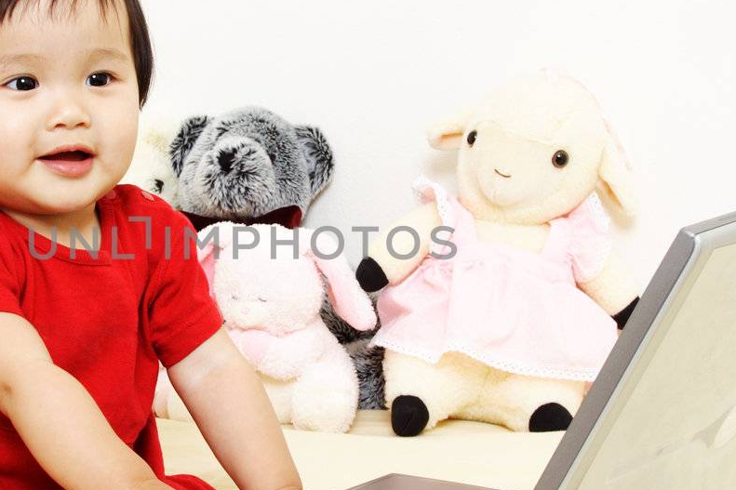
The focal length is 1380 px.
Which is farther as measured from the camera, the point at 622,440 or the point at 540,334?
the point at 540,334

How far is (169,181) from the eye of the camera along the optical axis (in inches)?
66.6

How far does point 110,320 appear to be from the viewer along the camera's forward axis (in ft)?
3.26

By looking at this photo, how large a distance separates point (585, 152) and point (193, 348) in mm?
605

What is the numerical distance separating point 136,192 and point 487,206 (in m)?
0.57

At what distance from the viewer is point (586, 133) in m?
1.51

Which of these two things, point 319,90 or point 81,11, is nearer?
point 81,11

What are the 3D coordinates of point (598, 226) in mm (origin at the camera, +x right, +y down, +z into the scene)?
(252, -21, 1548)

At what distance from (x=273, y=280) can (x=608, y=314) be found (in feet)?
1.21

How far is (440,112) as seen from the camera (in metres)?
1.68

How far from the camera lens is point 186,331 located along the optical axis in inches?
41.8

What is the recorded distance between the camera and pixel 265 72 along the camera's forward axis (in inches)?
69.9

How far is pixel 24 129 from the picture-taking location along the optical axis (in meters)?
0.93

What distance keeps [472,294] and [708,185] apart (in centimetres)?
30

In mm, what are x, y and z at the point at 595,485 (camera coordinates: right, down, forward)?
(99, 105, 614)

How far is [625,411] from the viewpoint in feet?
1.92

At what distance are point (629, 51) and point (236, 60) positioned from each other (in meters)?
0.51

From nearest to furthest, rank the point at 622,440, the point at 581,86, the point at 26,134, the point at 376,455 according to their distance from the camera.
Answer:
the point at 622,440
the point at 26,134
the point at 376,455
the point at 581,86

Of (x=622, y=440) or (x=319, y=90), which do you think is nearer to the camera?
(x=622, y=440)

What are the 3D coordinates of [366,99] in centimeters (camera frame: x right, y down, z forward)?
(0, -18, 172)

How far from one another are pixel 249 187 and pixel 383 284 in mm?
190

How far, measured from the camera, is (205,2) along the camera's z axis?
1.80 metres

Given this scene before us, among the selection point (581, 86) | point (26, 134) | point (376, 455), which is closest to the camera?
point (26, 134)
